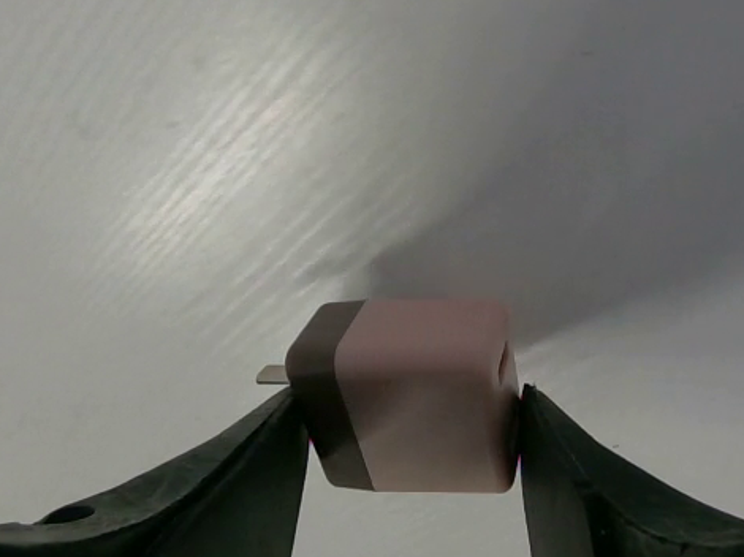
Question: Can you tell whether the plug is broader than 2 cm?
(a) No (b) Yes
Answer: b

